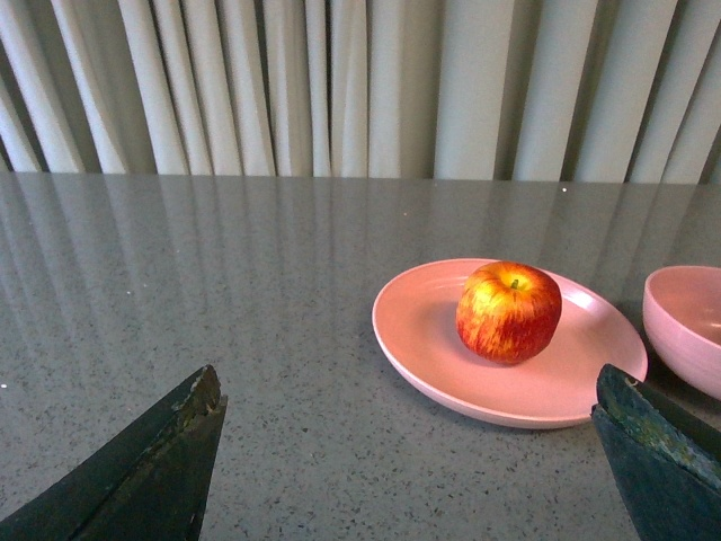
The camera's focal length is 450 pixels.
How wide do my fingers need to spread to hold the apple? Answer: 7 cm
